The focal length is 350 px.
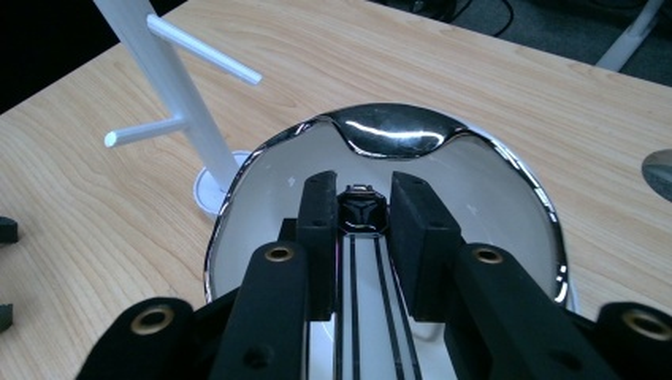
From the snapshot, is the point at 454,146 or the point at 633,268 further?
the point at 633,268

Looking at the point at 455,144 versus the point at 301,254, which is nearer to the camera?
the point at 301,254

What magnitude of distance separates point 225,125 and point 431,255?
0.903 ft

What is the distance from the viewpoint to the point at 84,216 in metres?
0.274

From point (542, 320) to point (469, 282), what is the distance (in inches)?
0.54

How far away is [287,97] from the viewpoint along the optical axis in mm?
321

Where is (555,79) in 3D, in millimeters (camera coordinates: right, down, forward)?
(183, -91, 285)

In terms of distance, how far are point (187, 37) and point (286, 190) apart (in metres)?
0.083

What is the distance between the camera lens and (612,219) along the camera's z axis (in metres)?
0.212

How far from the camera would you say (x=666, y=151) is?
23.4cm

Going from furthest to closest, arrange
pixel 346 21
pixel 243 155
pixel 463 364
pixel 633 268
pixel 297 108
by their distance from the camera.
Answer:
pixel 346 21
pixel 297 108
pixel 243 155
pixel 633 268
pixel 463 364

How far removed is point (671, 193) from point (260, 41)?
378mm

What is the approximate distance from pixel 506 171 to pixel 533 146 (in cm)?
15.5

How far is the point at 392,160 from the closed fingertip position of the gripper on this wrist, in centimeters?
1.9

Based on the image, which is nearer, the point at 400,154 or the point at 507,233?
the point at 400,154

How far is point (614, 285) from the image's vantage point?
191 millimetres

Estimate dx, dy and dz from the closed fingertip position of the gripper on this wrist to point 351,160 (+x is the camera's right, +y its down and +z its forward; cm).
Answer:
(-0.2, -1.9, 3.4)

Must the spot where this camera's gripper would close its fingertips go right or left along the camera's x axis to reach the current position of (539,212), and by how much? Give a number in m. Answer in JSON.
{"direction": "right", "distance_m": 0.060}

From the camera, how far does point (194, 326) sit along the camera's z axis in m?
0.061

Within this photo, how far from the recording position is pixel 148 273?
0.237 metres

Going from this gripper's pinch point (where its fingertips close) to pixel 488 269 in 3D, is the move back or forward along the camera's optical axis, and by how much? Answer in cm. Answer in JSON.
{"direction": "back", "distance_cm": 4.7}

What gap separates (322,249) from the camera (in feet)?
0.252

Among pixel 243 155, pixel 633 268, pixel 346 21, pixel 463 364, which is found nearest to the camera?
pixel 463 364

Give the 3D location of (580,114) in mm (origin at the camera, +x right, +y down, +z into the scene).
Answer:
(187, -57, 261)

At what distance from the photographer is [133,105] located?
348 millimetres

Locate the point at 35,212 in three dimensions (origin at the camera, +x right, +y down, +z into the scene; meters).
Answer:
(-0.249, 0.019, 0.284)

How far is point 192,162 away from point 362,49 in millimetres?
196
